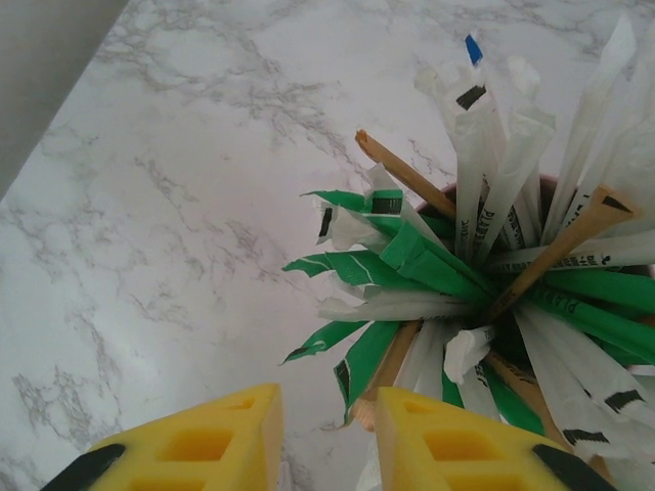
What's the lateral misalignment of the green packet near (355, 370) relative to the jaws, in m?
Answer:
0.008 meters to the right.
Please estimate how far the green packet near (355, 370) lies ahead of the gripper tips along its pointing axis. Measure in m.
Answer:
0.026 meters.
